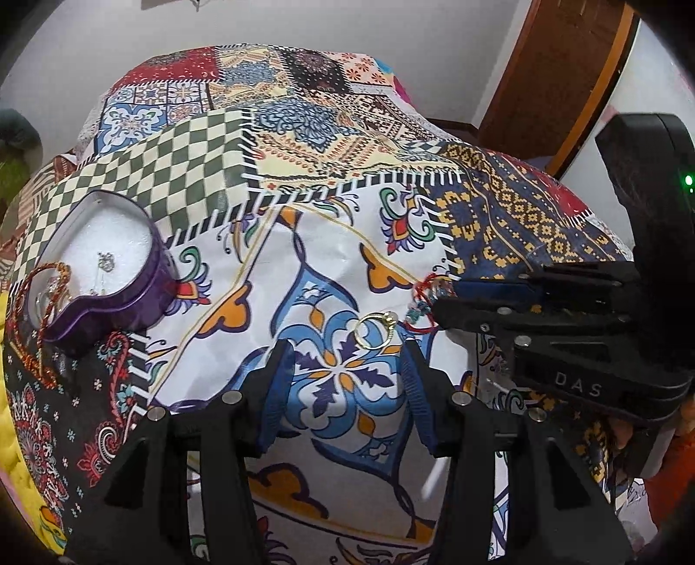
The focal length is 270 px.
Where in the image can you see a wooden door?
[560, 78]

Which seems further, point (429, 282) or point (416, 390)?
point (429, 282)

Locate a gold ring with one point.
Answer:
[375, 333]

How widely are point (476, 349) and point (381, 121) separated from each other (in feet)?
1.544

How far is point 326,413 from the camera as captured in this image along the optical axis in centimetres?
10.5

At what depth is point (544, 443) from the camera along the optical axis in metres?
0.049

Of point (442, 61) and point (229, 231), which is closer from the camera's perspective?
point (229, 231)

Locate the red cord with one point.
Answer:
(419, 309)

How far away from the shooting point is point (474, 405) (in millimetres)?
70

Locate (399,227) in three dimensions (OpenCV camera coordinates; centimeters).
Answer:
(3.2, -3.3, 16.4)

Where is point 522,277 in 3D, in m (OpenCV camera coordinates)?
(0.106, -0.002, 0.138)

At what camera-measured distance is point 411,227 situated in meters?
0.169

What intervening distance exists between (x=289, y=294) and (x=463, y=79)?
83.39 inches

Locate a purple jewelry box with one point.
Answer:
[107, 278]

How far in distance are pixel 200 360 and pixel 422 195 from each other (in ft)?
0.565

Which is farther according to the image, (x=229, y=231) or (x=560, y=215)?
(x=560, y=215)

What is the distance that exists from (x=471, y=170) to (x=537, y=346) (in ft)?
0.633

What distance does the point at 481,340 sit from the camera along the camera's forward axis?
0.144 metres

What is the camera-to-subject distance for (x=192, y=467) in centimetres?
7.6

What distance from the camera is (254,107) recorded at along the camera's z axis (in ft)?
0.597

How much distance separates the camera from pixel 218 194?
0.143 meters
